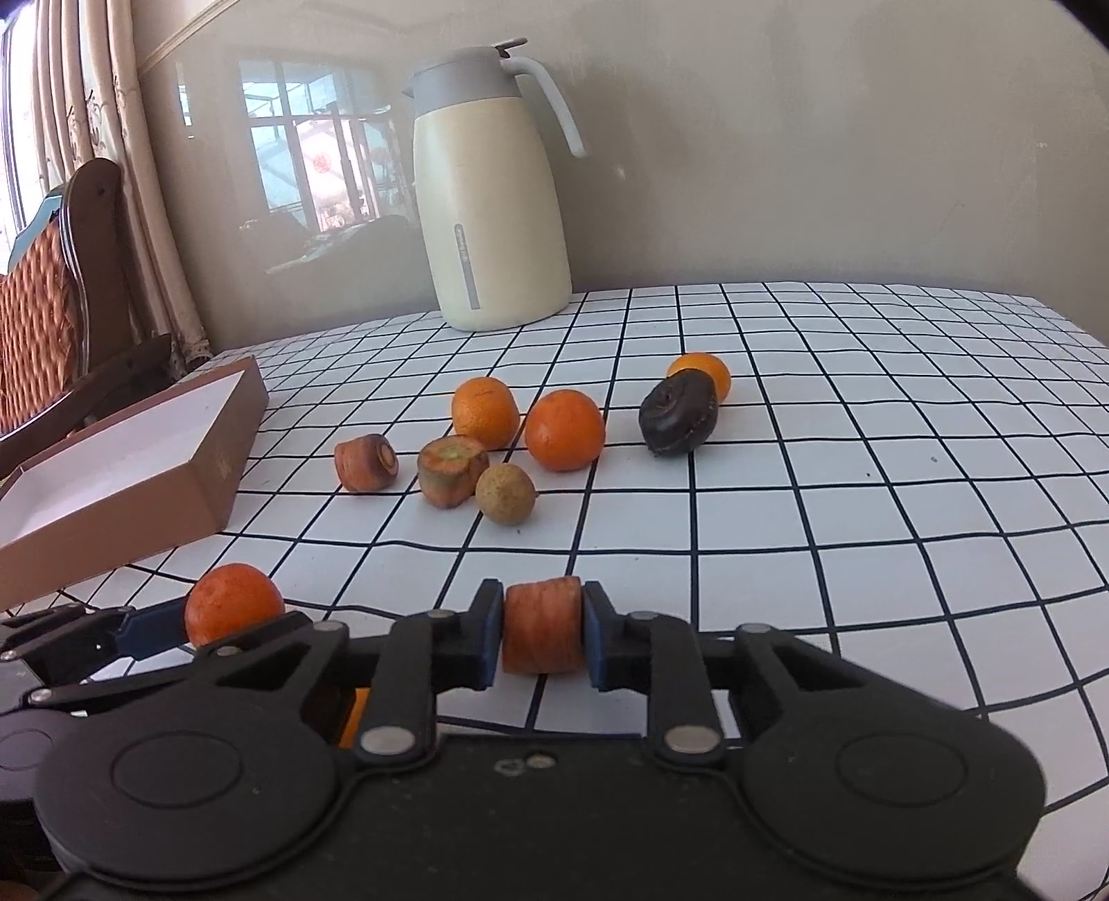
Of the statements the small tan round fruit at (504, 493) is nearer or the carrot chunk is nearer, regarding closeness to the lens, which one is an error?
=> the small tan round fruit is nearer
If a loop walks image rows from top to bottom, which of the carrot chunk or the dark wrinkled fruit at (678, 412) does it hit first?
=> the dark wrinkled fruit
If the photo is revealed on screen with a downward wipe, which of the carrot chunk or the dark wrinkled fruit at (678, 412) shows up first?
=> the dark wrinkled fruit
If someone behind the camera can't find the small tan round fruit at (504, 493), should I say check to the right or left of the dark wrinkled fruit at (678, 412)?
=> left
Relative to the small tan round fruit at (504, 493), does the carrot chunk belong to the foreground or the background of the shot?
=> the foreground
